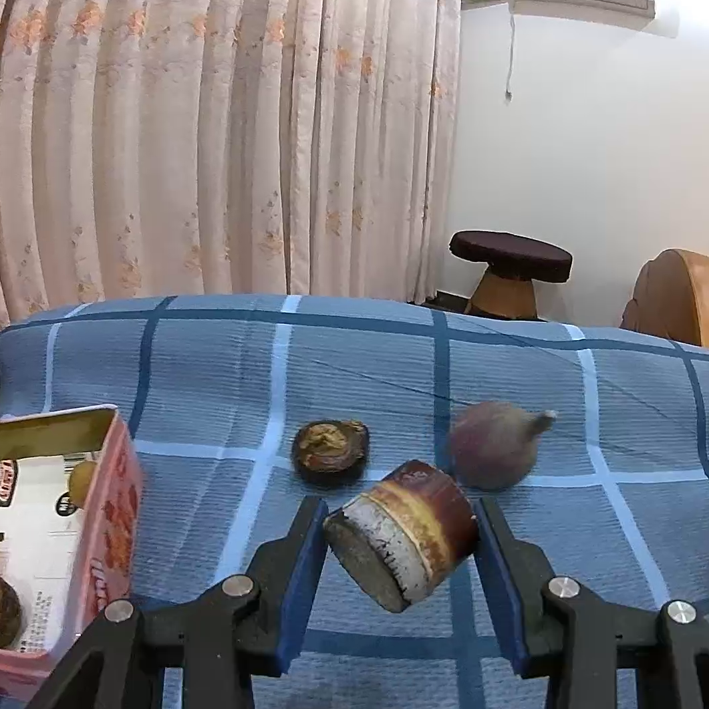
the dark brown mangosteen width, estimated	4.2 centimetres
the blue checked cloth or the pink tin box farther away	The blue checked cloth
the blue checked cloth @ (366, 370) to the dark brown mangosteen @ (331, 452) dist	6.8 centimetres
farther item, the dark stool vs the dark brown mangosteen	The dark stool
